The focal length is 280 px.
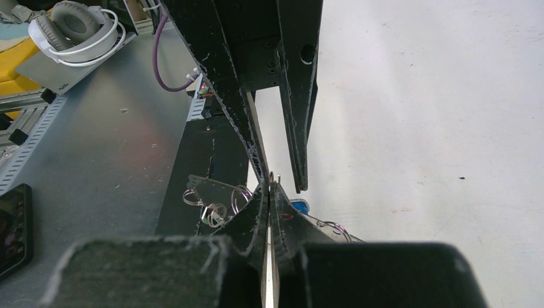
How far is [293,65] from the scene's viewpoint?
0.439ft

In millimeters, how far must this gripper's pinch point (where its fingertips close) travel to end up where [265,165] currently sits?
21

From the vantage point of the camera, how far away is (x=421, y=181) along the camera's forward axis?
344mm

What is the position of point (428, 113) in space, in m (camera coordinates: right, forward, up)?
(0.227, 0.402, 0.063)

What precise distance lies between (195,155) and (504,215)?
0.414 metres

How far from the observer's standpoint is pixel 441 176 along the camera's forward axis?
0.343m

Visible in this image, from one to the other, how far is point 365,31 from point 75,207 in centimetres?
61.1

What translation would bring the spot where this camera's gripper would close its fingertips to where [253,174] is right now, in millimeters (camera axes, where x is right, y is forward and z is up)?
(-26, 257, -9)

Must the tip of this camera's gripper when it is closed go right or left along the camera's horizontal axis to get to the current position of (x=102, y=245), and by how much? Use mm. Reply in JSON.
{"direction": "left", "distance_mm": 19}

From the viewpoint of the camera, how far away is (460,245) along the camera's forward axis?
0.965 ft

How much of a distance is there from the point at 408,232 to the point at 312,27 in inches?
10.83

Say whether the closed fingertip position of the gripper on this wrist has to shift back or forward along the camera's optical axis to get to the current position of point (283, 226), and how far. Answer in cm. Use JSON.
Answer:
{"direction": "back", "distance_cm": 6.2}

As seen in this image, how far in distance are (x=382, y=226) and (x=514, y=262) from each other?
0.126 meters

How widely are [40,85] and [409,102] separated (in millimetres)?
822

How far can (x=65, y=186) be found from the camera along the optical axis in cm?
47.7

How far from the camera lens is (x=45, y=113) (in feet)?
2.038

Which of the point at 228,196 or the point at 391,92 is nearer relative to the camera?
the point at 228,196

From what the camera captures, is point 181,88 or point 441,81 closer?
point 441,81

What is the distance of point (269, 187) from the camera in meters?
0.136

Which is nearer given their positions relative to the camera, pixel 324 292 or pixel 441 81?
pixel 324 292

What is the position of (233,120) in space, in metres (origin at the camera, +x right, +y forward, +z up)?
(-0.021, 0.148, 0.019)

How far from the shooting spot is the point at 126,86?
613 millimetres

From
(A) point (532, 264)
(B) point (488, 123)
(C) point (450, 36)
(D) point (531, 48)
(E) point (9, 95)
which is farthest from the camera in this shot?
(E) point (9, 95)

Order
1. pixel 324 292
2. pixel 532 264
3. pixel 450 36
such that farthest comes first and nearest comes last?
pixel 450 36
pixel 532 264
pixel 324 292

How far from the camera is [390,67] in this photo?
473 millimetres

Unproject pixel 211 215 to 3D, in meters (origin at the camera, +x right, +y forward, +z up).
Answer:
(-0.081, 0.368, -0.079)
